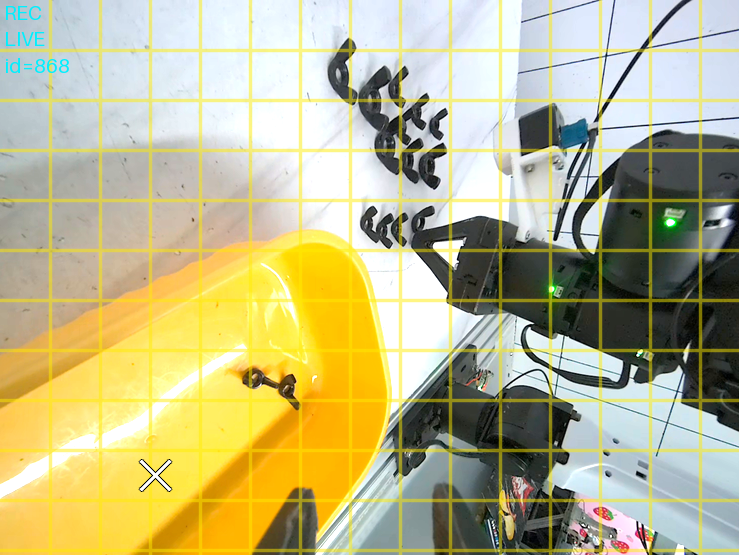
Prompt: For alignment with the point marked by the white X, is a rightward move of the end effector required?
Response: no

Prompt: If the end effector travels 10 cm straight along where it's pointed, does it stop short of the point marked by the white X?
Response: no

